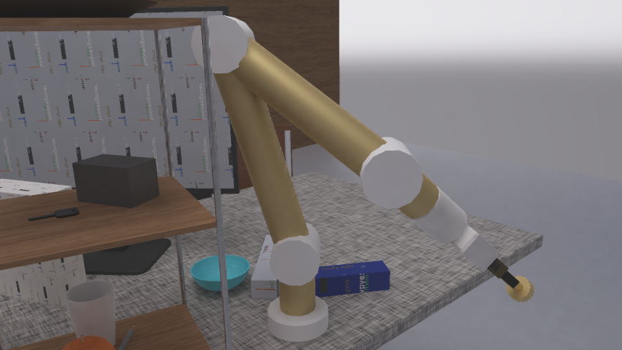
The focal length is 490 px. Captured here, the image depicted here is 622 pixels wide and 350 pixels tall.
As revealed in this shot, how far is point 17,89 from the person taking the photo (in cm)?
97.1

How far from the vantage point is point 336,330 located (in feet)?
2.542

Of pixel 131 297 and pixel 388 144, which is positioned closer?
pixel 388 144

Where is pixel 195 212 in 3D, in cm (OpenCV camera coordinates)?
(-14.5, 4.7, 61.8)

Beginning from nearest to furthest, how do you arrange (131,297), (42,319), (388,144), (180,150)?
(388,144)
(42,319)
(131,297)
(180,150)

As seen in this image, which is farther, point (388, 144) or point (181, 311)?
point (181, 311)

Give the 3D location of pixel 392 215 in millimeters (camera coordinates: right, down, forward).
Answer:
(211, 105, 1268)

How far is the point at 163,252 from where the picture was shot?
41.79 inches

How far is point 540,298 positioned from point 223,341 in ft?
6.967

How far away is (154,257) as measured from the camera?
1025 mm

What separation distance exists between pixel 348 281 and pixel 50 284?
51.9 cm

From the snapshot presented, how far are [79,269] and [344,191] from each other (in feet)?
2.597

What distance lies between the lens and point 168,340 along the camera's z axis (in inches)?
29.40

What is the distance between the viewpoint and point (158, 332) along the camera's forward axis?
0.766 metres

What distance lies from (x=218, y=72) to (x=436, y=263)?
60.4cm

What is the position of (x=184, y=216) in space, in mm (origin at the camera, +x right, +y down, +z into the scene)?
(-156, 51, 603)

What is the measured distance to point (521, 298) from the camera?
76.2cm

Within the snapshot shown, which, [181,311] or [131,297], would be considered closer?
[181,311]

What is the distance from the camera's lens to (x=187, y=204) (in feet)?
2.119

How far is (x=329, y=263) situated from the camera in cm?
100.5

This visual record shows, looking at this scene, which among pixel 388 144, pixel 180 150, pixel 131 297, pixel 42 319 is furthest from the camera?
pixel 180 150

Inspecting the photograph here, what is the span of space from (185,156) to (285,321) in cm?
41.0

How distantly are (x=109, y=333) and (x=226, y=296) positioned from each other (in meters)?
0.234
